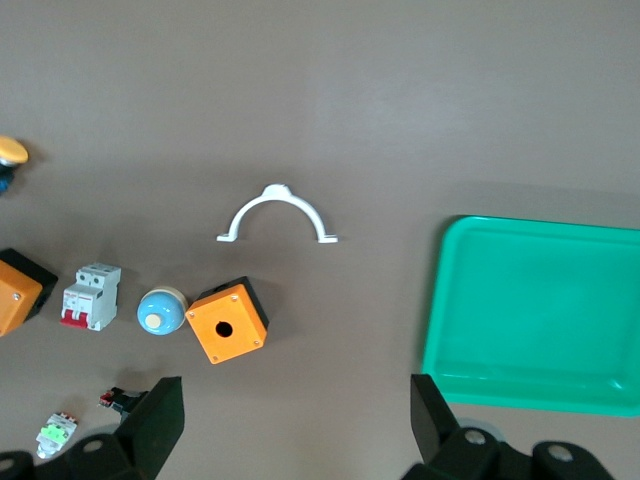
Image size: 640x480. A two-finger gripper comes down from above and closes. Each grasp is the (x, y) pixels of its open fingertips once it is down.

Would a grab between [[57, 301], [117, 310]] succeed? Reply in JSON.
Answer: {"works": true}

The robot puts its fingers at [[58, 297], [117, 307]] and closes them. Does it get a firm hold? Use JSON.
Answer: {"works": true}

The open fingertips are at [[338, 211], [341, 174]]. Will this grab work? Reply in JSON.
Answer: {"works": false, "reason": "misses"}

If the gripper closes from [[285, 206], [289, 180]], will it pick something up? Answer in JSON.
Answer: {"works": true}

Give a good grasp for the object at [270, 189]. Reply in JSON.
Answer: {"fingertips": [[279, 176], [279, 207]]}

